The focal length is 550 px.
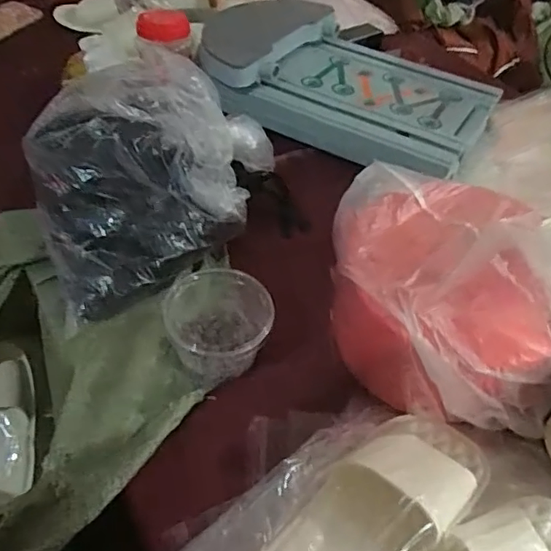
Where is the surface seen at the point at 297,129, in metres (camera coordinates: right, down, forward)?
(0.035, -0.233, 0.874)

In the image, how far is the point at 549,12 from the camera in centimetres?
199.8

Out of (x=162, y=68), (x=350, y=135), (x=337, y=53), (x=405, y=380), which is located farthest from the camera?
(x=337, y=53)

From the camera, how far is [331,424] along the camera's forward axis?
0.570m

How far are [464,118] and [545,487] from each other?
56.9cm

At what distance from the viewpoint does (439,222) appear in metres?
0.614

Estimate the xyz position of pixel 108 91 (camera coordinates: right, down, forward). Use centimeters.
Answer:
(-18.2, -20.1, 59.8)

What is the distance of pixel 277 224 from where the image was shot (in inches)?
31.04

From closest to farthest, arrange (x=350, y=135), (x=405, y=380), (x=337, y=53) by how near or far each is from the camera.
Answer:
(x=405, y=380) → (x=350, y=135) → (x=337, y=53)

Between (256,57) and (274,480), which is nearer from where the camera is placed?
(274,480)

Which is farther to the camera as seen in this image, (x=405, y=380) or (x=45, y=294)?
(x=45, y=294)

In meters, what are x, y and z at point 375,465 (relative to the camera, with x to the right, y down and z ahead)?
(0.087, 0.165, 0.477)

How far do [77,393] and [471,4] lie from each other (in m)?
1.837

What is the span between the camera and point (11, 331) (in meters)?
0.774

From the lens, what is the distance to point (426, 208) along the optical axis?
2.100 ft

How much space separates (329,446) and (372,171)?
32.0 centimetres

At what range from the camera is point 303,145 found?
2.892ft

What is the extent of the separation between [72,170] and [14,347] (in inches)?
11.62

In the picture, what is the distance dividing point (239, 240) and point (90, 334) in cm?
25.0

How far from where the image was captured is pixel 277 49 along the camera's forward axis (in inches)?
36.01

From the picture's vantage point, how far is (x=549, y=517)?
19.46 inches

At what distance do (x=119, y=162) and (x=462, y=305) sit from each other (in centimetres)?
41.6

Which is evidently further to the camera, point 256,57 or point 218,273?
point 256,57
